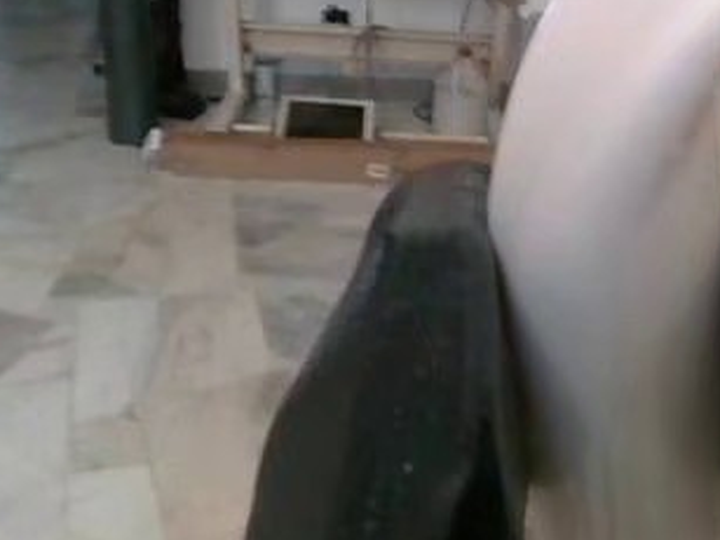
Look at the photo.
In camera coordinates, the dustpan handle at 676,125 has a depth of 6.1 centimeters.
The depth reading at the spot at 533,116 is 6.9 centimeters.
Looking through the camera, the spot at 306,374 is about 7.2 centimeters away.
